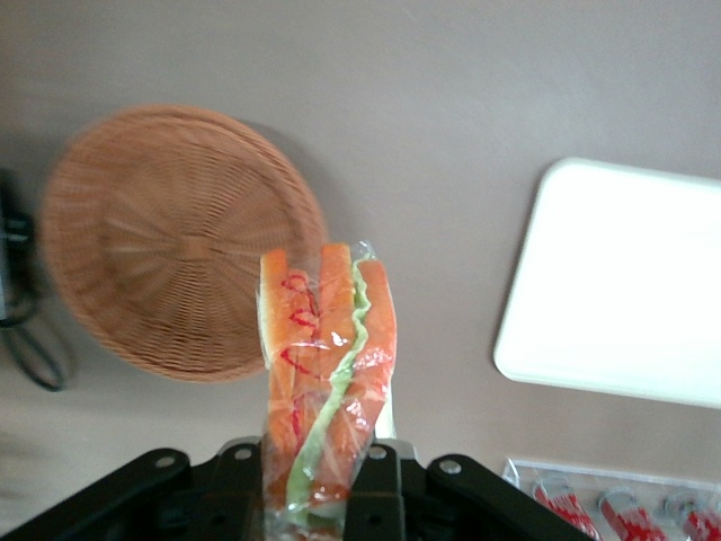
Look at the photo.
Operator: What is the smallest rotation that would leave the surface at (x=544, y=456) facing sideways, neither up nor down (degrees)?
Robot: around 90 degrees
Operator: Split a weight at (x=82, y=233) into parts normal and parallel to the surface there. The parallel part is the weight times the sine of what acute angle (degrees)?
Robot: around 60 degrees
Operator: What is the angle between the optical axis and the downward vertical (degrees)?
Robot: around 18 degrees
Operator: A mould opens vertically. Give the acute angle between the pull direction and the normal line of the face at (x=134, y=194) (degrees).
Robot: around 1 degree
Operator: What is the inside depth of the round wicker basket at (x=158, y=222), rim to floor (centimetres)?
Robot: around 4 cm
